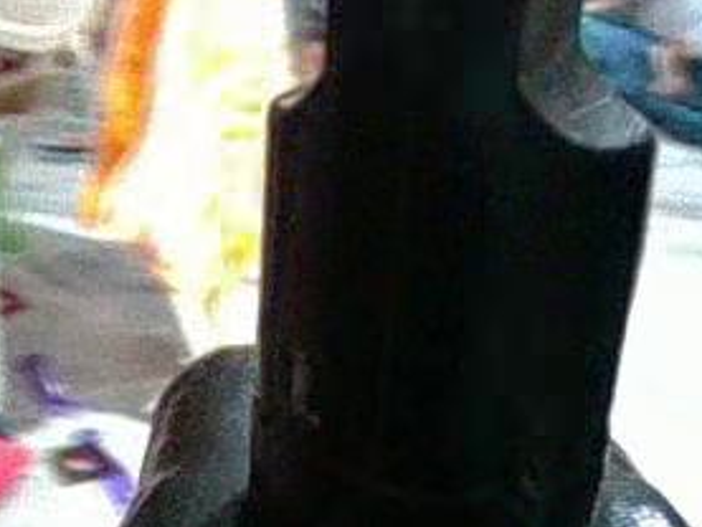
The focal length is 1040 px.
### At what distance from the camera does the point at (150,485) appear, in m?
approx. 0.072 m

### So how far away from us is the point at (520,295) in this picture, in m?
approx. 0.056 m

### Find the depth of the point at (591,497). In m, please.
approx. 0.064 m

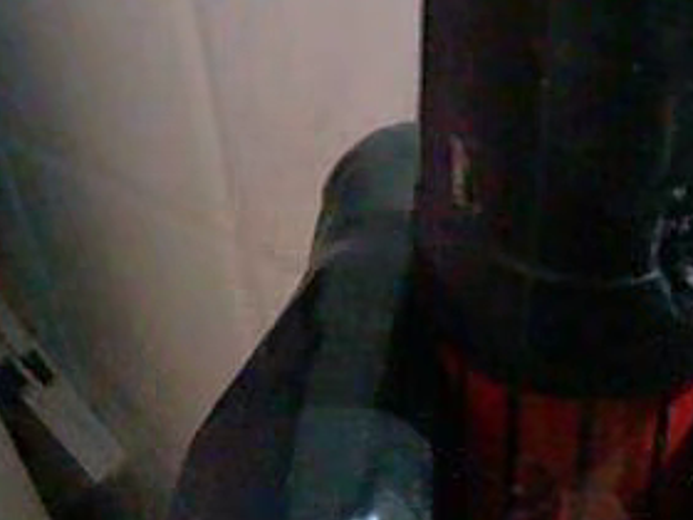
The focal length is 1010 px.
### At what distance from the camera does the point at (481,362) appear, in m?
approx. 0.065 m

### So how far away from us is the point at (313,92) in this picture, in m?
approx. 0.381 m

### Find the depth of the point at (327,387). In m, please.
approx. 0.063 m

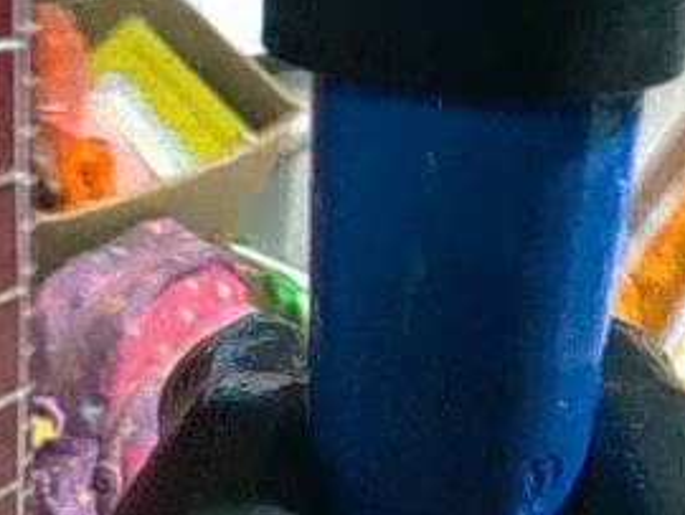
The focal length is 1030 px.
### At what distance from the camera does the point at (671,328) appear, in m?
approx. 0.817 m

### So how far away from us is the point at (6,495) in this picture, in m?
approx. 0.450 m

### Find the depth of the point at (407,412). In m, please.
approx. 0.062 m

